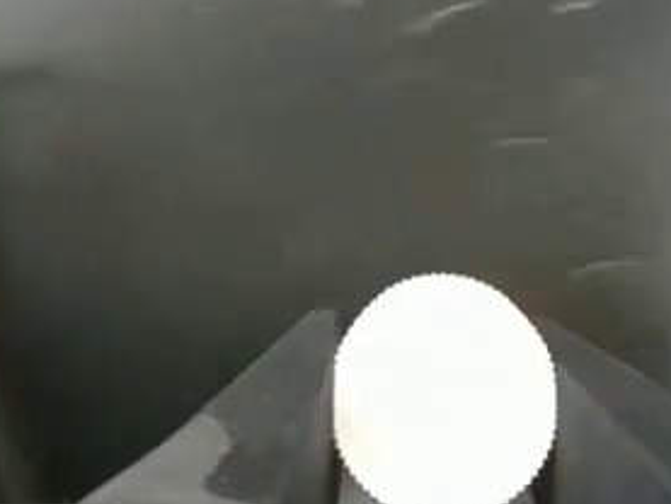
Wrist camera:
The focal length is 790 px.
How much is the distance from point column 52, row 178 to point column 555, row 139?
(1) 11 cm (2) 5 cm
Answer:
(1) 11 cm
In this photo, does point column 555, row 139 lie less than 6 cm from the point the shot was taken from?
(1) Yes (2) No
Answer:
(2) No
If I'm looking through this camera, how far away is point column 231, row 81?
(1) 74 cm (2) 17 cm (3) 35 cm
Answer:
(2) 17 cm
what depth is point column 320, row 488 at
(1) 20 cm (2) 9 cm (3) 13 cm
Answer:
(2) 9 cm
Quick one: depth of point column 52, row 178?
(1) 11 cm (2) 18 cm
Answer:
(2) 18 cm
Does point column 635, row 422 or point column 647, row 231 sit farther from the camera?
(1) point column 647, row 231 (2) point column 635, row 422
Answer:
(1) point column 647, row 231
